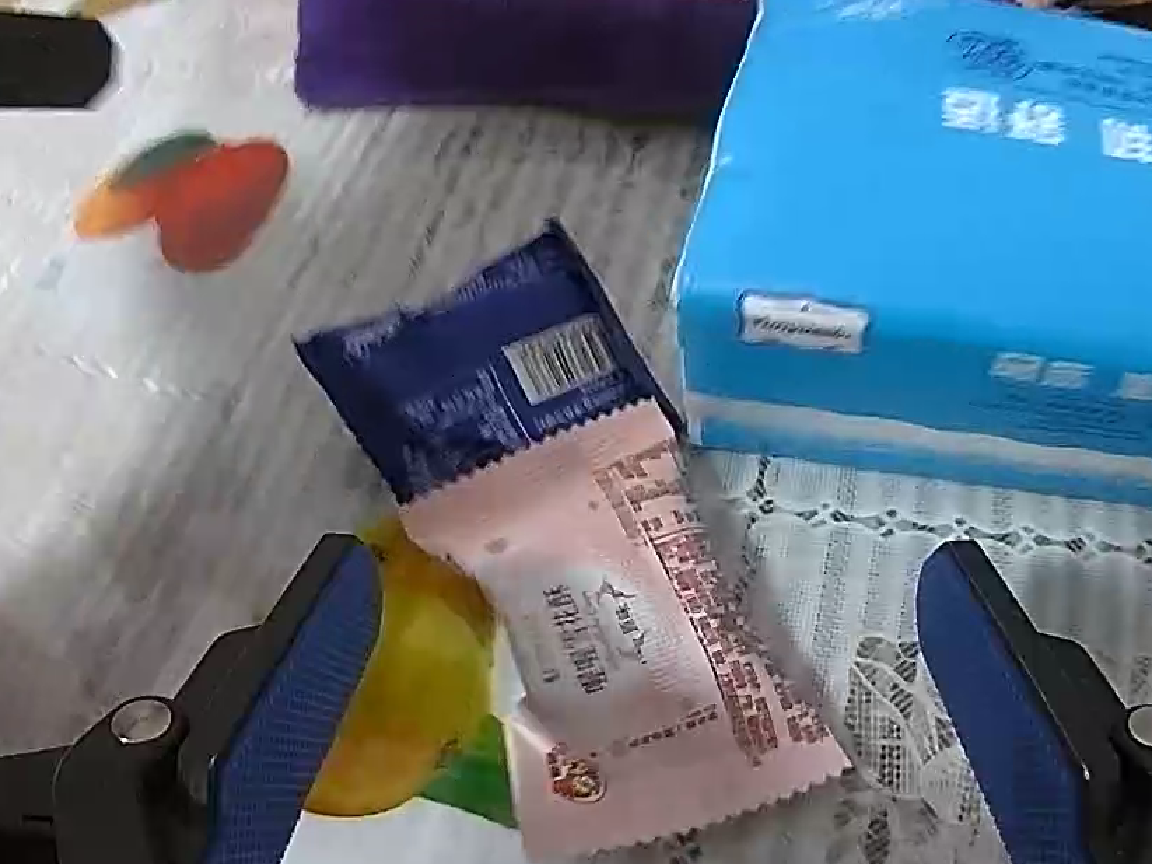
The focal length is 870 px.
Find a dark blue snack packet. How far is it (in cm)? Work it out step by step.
Position in the image: (528, 352)
Edge pixels: (361, 445), (618, 322)
Apparent span = √((618 - 361)² + (445 - 322)²) = 285 px
Physical span ≈ 5.7 cm
Distance = focal length · physical span / apparent span = 870 · 5.7 / 285 = 17.4 cm
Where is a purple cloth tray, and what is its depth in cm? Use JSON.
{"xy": [403, 17], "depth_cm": 22.0}
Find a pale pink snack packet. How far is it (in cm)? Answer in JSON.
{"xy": [651, 726], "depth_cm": 12.3}
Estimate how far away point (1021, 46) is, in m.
0.14
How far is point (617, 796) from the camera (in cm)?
12.0
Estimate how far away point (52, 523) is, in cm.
17.0
